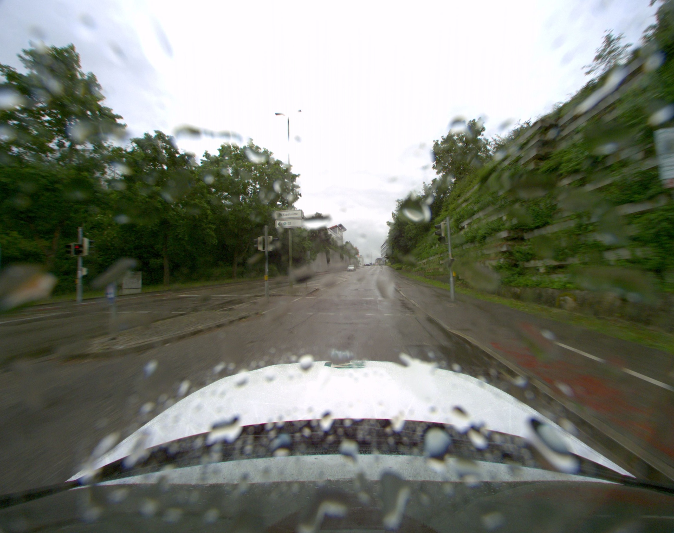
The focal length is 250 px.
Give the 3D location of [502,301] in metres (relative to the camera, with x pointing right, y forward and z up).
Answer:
(5.73, 8.98, -1.28)

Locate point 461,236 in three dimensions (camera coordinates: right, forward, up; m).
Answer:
(7.78, 16.36, 1.85)

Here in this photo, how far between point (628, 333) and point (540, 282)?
4.01 meters

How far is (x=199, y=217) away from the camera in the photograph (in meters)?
17.6

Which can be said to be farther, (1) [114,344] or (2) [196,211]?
(2) [196,211]

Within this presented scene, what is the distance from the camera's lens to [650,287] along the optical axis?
5065mm

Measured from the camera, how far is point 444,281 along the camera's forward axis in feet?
56.5

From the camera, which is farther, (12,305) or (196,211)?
(196,211)

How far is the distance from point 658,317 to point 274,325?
8071 mm

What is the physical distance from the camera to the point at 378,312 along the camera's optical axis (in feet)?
27.3

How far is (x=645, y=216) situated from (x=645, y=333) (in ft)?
9.52

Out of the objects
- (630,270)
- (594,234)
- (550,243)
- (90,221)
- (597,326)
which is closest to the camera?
(597,326)

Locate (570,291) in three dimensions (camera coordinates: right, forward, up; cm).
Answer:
(630, 695, -72)

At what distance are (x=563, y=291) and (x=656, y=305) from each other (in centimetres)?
226

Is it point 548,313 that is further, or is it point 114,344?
point 548,313

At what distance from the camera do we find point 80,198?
543 inches

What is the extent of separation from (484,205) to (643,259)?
861 cm

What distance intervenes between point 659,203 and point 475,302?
16.3 ft

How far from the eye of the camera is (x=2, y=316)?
925 cm

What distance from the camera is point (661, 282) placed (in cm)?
526

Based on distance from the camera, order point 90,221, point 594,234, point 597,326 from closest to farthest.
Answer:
point 597,326 < point 594,234 < point 90,221

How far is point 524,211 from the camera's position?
10.1 meters

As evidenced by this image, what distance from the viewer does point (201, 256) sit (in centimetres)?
2643
